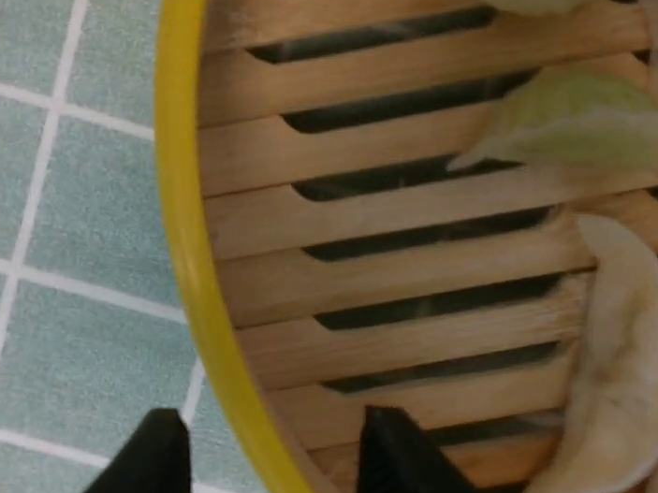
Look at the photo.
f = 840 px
the spot at (433, 187) camera depth:
17.9 centimeters
true distance the spot at (52, 438) to the spot at (64, 172):
5.8 centimeters
depth at the spot at (64, 172):
17.3 centimeters
